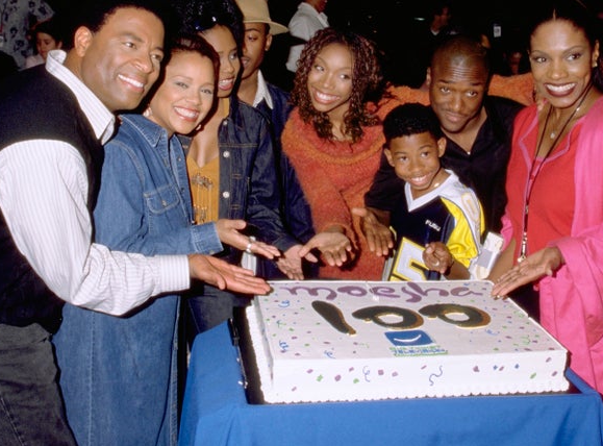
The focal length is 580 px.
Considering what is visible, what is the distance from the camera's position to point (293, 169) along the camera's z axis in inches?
108

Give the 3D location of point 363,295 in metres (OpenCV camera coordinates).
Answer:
(0.20, 0.23, 1.86)

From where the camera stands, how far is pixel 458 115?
99.9 inches

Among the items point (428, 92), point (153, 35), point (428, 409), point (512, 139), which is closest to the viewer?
point (428, 409)

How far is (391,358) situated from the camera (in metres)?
1.44

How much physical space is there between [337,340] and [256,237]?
114 cm

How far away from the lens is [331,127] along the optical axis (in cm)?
274

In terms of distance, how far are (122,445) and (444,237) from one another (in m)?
1.41

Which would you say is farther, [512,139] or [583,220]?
[512,139]

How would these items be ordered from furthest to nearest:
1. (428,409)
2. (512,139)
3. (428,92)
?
(428,92), (512,139), (428,409)

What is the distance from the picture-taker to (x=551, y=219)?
2.02 metres

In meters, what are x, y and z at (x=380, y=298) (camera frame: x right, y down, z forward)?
(0.25, 0.24, 1.84)

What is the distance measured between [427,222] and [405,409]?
1092 millimetres

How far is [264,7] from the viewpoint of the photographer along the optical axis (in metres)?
3.09

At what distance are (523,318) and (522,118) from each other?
0.98 meters

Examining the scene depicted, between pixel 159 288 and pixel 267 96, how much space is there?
1.53 metres

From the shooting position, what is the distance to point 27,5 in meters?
6.73

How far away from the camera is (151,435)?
2.02 m

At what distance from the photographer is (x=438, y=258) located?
2.21 meters

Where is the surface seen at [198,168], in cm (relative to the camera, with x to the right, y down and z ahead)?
(-44, -24, 250)

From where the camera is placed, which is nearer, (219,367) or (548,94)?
(219,367)

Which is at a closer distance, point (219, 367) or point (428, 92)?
point (219, 367)

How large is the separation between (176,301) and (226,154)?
2.41 ft
